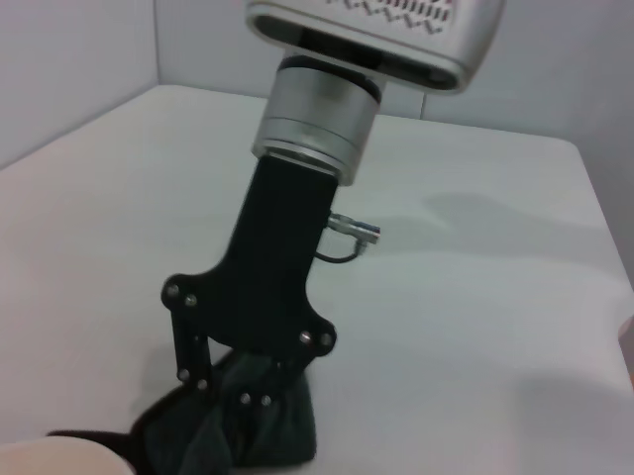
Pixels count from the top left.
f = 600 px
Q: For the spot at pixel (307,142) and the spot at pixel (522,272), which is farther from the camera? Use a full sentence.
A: Comparing the spot at pixel (307,142) with the spot at pixel (522,272), the object at greater depth is the spot at pixel (522,272).
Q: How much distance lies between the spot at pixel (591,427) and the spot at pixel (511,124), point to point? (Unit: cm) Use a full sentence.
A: From the spot at pixel (591,427) to the spot at pixel (511,124) it is 54.2 centimetres.
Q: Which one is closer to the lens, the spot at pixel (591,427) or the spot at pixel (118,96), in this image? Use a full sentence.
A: Measured from the camera, the closer of the spot at pixel (591,427) and the spot at pixel (118,96) is the spot at pixel (591,427).
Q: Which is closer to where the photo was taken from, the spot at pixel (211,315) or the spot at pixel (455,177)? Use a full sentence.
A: Depth-wise, of the spot at pixel (211,315) and the spot at pixel (455,177), the nearer is the spot at pixel (211,315).
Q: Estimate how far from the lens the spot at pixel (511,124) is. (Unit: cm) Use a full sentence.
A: The scene depth at the spot at pixel (511,124) is 82.3 centimetres.
